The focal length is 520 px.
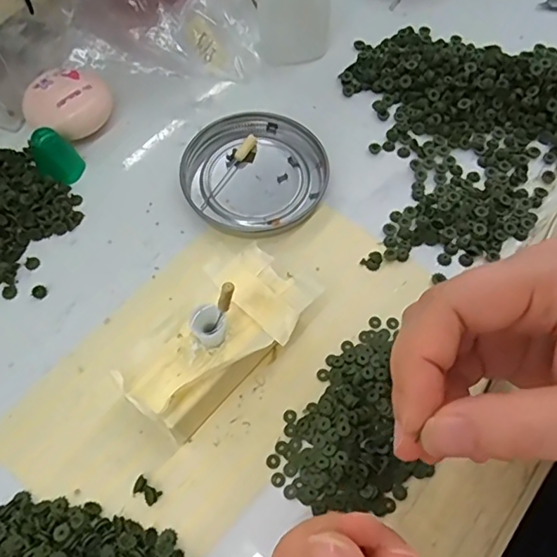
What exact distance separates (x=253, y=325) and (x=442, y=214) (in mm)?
125

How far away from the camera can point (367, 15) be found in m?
0.349

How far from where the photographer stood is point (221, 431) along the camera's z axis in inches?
9.15

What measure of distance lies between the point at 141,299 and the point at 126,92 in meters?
0.138

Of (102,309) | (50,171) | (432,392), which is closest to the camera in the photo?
(432,392)

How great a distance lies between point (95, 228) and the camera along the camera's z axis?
27.9cm

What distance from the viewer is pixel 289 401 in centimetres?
23.7

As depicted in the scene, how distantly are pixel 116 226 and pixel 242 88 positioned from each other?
0.394 ft

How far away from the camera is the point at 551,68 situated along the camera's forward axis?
0.993ft

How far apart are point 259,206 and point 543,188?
0.156 meters

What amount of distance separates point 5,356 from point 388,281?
0.191 meters

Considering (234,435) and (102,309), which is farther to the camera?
(102,309)

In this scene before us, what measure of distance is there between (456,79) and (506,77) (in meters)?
0.030

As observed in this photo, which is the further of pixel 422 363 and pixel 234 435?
pixel 234 435

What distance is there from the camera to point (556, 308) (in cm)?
16.3

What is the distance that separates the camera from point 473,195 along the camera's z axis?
28.5 centimetres

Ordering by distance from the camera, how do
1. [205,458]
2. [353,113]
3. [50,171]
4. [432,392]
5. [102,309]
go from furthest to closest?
[353,113] → [50,171] → [102,309] → [205,458] → [432,392]

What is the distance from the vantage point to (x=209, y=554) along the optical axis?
0.692ft

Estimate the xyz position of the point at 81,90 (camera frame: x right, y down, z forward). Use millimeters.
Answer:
(-111, -106, 294)

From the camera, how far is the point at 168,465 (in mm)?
225

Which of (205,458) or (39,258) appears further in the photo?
(39,258)

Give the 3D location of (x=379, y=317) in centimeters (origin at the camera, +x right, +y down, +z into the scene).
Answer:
(4.9, 1.9, 25.5)

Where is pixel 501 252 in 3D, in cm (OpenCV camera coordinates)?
(11.5, -1.4, 26.9)
